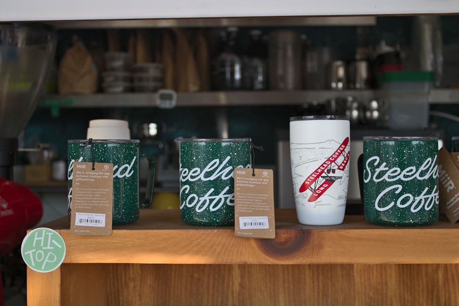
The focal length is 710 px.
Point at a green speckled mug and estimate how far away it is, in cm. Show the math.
Location: (120, 175)
Opposite edges: (83, 139), (146, 206)
Apparent size = sqrt((146 - 83)**2 + (206 - 139)**2) = 92 px
True size ~ 12.9 cm
Depth = focal length * true size / apparent size = 710 * 12.9 / 92 = 99.6 cm
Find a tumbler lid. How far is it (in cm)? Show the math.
Location: (320, 117)
Opposite edges: (290, 118), (349, 117)
Apparent size = sqrt((349 - 290)**2 + (118 - 117)**2) = 59 px
True size ~ 8.0 cm
Depth = focal length * true size / apparent size = 710 * 8.0 / 59 = 96.3 cm
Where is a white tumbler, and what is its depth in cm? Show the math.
Location: (320, 167)
Opposite edges: (319, 116), (320, 224)
Apparent size = sqrt((320 - 319)**2 + (224 - 116)**2) = 108 px
True size ~ 14.9 cm
Depth = focal length * true size / apparent size = 710 * 14.9 / 108 = 98.0 cm
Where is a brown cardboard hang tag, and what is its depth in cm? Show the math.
Location: (92, 199)
Opposite edges: (91, 235), (95, 162)
Apparent size = sqrt((95 - 91)**2 + (235 - 162)**2) = 73 px
True size ~ 10.0 cm
Depth = focal length * true size / apparent size = 710 * 10.0 / 73 = 97.3 cm
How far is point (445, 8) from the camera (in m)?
1.017
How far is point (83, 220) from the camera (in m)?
0.976
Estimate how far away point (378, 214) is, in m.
0.979
